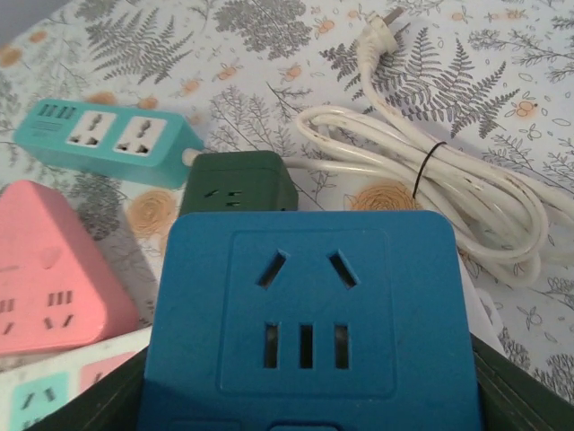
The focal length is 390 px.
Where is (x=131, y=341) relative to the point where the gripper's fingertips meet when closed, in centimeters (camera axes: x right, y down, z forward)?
(-9.3, 3.6, 12.4)

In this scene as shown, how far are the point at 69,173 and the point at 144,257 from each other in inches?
4.89

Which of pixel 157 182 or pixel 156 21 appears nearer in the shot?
pixel 157 182

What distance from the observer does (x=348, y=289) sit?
71mm

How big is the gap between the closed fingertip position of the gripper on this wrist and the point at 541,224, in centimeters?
14.9

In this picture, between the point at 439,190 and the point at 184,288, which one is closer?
the point at 184,288

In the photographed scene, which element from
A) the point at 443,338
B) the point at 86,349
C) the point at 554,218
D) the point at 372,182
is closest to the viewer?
the point at 443,338

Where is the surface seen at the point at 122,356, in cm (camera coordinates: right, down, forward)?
(-9.1, 7.8, 21.6)

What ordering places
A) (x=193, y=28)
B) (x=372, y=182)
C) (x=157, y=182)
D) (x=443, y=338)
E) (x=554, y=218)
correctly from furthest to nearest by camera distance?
(x=193, y=28), (x=157, y=182), (x=372, y=182), (x=554, y=218), (x=443, y=338)

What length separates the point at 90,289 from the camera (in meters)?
0.237

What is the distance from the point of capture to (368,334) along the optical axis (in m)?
0.068

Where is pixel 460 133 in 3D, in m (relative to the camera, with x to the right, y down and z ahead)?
(0.119, -0.056, 0.258)

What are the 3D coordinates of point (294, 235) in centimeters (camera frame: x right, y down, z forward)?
(0.2, 0.4, 7.7)

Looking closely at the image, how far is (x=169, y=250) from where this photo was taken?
78mm

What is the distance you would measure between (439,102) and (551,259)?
0.443 feet

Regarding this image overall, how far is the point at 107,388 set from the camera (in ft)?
0.221

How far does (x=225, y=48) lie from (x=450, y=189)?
25.6 centimetres

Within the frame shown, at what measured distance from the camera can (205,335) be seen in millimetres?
71

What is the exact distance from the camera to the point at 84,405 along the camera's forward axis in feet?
0.204

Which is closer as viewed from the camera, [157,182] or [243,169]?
[243,169]

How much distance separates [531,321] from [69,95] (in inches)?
17.10

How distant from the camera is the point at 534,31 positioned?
28.1cm

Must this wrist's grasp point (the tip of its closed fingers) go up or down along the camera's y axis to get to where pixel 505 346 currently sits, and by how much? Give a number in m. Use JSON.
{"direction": "down", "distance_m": 0.033}

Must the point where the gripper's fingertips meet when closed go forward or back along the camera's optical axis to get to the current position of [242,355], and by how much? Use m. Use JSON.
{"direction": "back", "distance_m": 0.026}

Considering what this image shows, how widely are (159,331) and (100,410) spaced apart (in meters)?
0.015

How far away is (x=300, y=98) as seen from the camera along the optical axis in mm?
311

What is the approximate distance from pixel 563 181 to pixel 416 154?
9.5 cm
